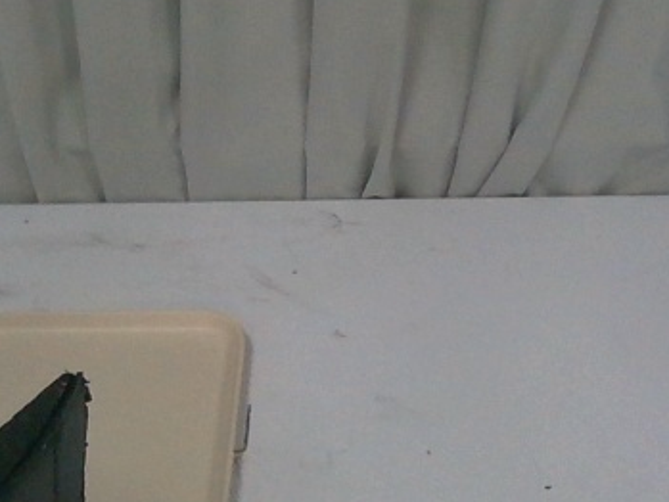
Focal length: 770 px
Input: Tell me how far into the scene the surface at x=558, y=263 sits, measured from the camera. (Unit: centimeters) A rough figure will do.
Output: 58 cm.
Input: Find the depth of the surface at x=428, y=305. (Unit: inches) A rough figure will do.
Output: Around 21 in.
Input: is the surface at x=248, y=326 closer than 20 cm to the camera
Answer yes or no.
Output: no
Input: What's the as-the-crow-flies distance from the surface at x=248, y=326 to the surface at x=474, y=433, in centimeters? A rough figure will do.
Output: About 16 cm, straight-line.
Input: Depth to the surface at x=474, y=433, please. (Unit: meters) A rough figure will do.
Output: It's roughly 0.44 m from the lens.
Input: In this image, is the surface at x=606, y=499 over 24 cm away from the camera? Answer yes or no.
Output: yes
